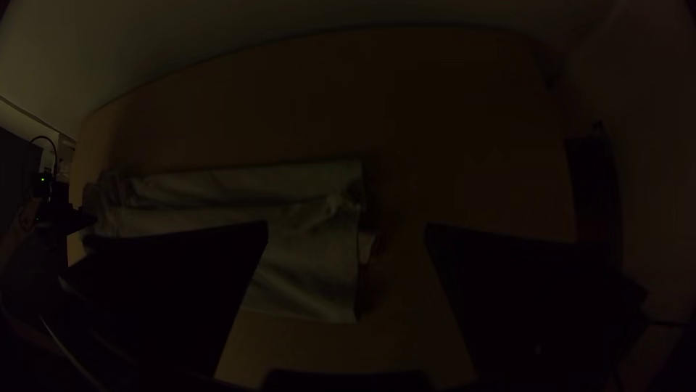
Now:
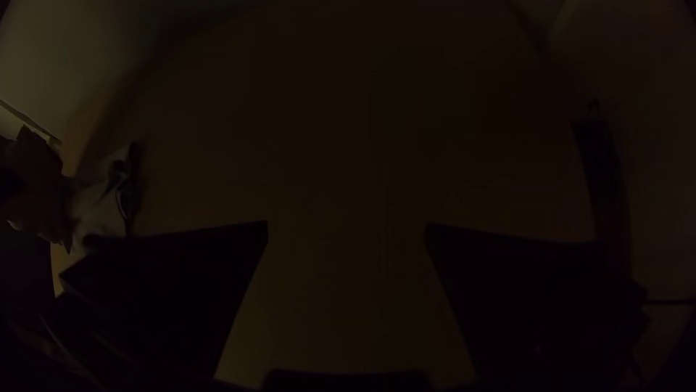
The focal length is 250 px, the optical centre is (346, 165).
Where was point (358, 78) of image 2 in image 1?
[403, 135]
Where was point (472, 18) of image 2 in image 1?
[503, 72]
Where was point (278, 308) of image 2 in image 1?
[331, 326]
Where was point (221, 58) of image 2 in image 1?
[263, 91]
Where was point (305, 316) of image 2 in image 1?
[354, 331]
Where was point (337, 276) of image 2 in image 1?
[381, 302]
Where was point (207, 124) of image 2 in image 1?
[257, 164]
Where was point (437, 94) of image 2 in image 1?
[468, 155]
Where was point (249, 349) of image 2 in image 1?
[303, 358]
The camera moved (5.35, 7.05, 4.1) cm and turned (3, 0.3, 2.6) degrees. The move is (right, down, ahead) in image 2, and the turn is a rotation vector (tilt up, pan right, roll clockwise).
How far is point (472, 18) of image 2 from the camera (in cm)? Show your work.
In image 1: (503, 72)
Lens distortion: too large to triangulate
Estimated depth ≈ 27.1 cm
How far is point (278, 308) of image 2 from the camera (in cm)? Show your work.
In image 1: (331, 326)
Lens distortion: too large to triangulate
Estimated depth ≈ 19.7 cm
